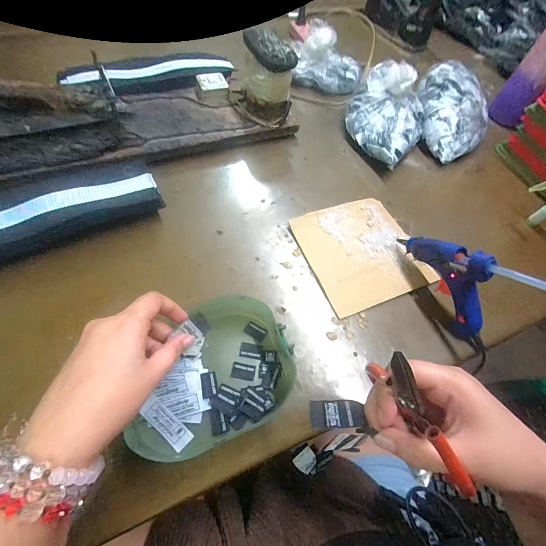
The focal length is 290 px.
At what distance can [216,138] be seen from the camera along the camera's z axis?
46.8 centimetres

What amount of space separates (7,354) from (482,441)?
44.0cm

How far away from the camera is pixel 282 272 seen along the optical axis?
0.38 m

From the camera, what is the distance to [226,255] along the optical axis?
391 millimetres

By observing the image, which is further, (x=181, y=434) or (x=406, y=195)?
(x=406, y=195)

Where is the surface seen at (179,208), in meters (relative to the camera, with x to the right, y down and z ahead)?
(-0.135, -0.093, 0.425)

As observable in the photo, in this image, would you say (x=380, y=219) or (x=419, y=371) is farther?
(x=380, y=219)

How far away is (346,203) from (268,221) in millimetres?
123

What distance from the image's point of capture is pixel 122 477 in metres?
0.27

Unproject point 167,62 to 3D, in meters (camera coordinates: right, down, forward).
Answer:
(-0.201, -0.402, 0.561)

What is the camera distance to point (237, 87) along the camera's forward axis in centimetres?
54.4

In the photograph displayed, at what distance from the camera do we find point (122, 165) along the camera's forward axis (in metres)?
0.42

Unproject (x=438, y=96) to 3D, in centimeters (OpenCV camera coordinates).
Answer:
(29.7, -31.7, 52.8)

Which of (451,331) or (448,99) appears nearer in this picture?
(451,331)

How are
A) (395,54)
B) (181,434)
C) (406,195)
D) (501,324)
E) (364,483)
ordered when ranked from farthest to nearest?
(395,54) > (406,195) > (501,324) > (364,483) > (181,434)

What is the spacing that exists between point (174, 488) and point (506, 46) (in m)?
1.09

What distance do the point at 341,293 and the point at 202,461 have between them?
9.29 inches

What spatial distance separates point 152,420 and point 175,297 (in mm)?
133

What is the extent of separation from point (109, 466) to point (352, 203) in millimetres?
427

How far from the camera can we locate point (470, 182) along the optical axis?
523 mm

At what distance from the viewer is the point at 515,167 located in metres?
0.56

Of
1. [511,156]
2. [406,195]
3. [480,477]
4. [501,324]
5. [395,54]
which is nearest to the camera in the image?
[480,477]

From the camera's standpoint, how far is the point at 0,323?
33.3cm
